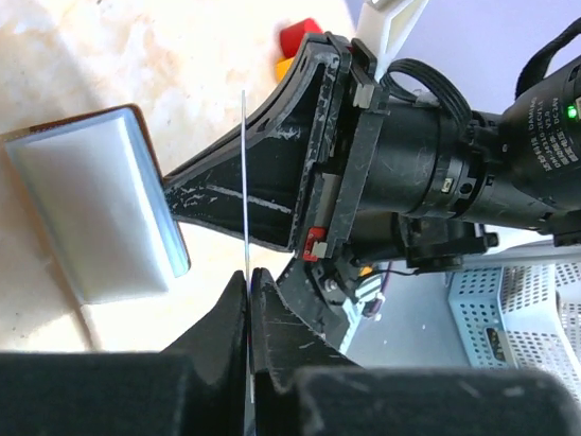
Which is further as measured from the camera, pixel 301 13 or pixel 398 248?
pixel 301 13

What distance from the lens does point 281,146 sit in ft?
0.734

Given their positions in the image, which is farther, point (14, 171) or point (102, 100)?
point (102, 100)

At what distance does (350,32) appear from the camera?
639mm

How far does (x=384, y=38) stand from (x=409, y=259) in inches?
12.17

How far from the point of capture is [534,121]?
0.612ft

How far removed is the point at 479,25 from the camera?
2.088ft

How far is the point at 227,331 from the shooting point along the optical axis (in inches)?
3.64

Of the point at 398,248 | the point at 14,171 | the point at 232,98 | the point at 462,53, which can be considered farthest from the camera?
the point at 462,53

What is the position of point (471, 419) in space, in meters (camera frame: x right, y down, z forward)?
(0.012, 0.014, 0.032)

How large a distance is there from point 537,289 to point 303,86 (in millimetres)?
710

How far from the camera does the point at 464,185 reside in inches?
8.86

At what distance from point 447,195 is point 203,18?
266 millimetres

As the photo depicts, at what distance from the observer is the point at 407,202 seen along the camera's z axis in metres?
0.230

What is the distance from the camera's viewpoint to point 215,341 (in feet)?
0.285

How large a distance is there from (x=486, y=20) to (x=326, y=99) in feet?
1.766

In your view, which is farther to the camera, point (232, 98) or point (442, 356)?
point (442, 356)

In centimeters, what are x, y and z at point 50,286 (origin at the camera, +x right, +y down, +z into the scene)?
(-13.3, 3.8, 24.3)

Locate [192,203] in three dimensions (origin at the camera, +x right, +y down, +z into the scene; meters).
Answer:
(-0.052, -0.008, 0.241)

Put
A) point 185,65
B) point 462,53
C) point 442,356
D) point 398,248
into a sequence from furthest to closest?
1. point 442,356
2. point 462,53
3. point 398,248
4. point 185,65

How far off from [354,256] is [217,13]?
0.285 metres

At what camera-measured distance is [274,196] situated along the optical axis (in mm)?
235

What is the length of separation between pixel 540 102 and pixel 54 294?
0.251 meters
